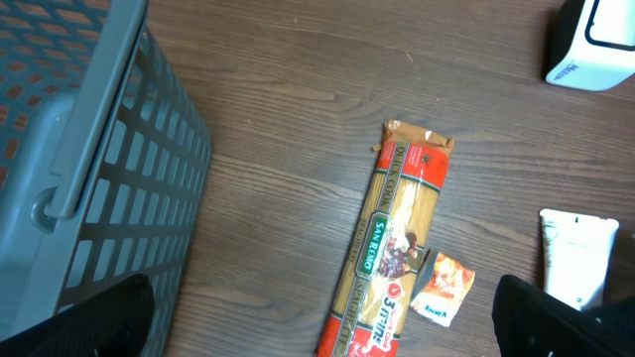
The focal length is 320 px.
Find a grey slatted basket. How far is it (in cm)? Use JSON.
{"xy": [106, 142], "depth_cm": 16.3}
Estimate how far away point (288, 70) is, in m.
0.447
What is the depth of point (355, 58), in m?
0.452
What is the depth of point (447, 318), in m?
0.369
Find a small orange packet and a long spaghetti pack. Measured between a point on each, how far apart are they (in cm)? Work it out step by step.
Small orange packet: pixel (444, 283), depth ≈ 37.1 cm
Long spaghetti pack: pixel (384, 259), depth ≈ 37.1 cm
Gap in the image plane ≈ 7.5 cm
Depth gap = 37.1 - 37.1 = 0.0 cm
Distance = sqrt(gap in the image plane^2 + depth gap^2) = sqrt(7.5^2 + 0.0^2) = 7.5 cm
